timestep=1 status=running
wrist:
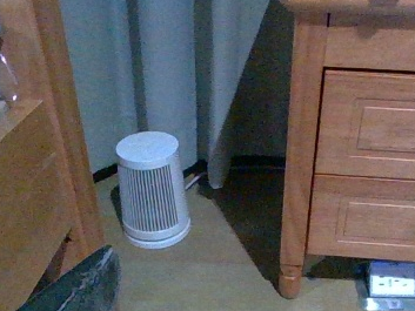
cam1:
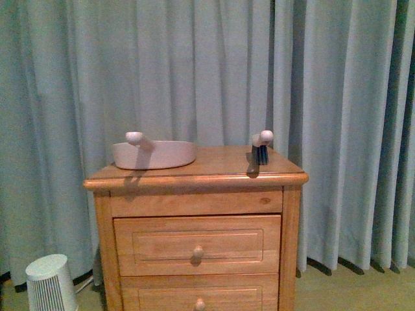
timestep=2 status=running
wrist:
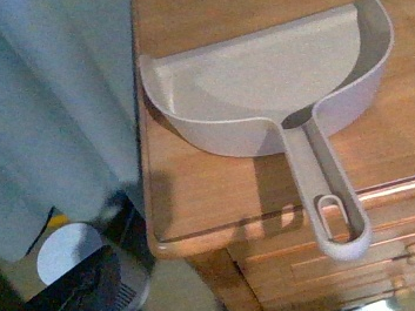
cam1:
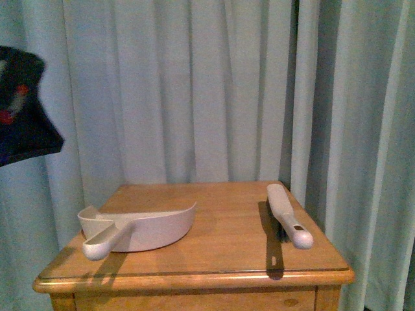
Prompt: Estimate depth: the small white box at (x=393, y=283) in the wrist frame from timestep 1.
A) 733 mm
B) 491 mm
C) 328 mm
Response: A

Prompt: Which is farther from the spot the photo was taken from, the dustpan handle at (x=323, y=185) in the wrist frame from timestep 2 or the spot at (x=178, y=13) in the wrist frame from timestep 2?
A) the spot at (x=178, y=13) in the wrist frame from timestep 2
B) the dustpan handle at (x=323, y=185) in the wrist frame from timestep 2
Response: A

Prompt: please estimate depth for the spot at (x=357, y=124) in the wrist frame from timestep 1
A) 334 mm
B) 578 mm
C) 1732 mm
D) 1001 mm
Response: B

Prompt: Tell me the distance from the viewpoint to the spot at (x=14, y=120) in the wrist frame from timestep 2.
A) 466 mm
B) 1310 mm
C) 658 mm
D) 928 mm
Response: C

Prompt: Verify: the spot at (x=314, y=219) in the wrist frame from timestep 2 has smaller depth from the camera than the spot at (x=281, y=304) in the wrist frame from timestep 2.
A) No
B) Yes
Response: B

